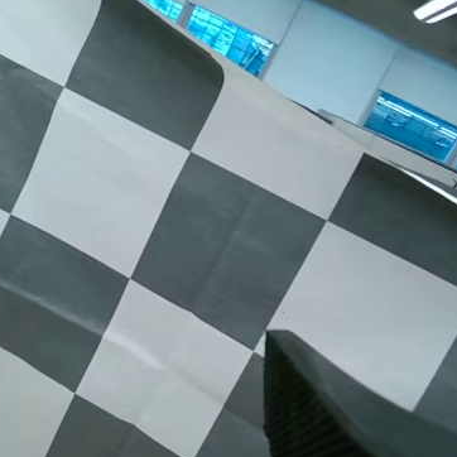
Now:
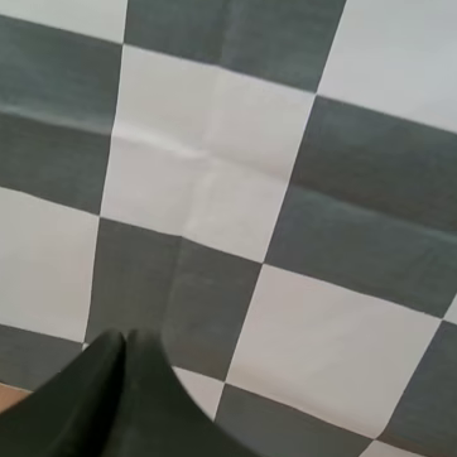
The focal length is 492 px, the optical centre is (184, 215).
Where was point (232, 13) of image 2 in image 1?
[209, 283]
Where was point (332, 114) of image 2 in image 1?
[261, 367]
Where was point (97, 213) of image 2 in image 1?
[73, 391]
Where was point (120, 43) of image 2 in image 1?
[128, 278]
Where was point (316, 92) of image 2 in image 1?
[253, 350]
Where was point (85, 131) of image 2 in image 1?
[84, 328]
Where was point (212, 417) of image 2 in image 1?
out of view
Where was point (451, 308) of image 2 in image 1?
out of view
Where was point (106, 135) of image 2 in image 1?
[99, 335]
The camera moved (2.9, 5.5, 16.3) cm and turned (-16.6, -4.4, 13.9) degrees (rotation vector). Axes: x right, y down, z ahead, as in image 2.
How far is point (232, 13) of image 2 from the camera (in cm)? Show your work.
Match in image 1: (209, 283)
Lens distortion: small
Without the rotation = (209, 283) rotated by (16.6, 4.4, -13.9) degrees = (246, 128)
Parallax in y = 128 - 13 = 115 px
Pixels from centre = 128 - 215 = -87 px
Depth = (focal length * move down - pixels from centre * move ahead) / parallax = (492 * 5.5 - (-87) * 16.3) / 115 = (2706 - (-1418.1)) / 115 = 4124.1 / 115 = 35.9 cm
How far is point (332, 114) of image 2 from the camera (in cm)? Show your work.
Match in image 1: (261, 367)
Lens distortion: small
Without the rotation = (261, 367) rotated by (16.6, 4.4, -13.9) degrees = (313, 196)
Parallax in y = 196 - 114 = 82 px
Pixels from centre = 196 - 215 = -19 px
Depth = (focal length * move down - pixels from centre * move ahead) / parallax = (492 * 5.5 - (-19) * 16.3) / 82 = (2706 - (-309.7)) / 82 = 3015.7 / 82 = 36.8 cm
